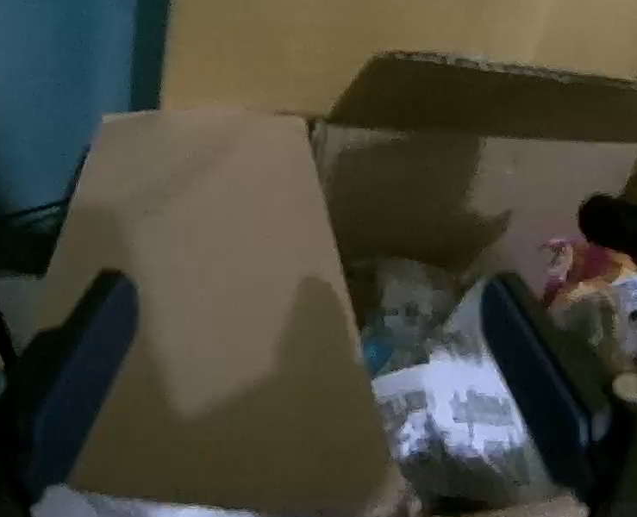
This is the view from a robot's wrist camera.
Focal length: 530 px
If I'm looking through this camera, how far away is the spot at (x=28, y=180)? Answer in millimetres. Depth: 285 millimetres.
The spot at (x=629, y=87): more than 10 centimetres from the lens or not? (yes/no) Yes.
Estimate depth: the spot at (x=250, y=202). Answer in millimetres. 227 millimetres.
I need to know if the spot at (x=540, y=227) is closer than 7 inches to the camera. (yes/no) No.
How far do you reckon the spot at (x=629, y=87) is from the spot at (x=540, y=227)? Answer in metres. About 0.172 metres apart.
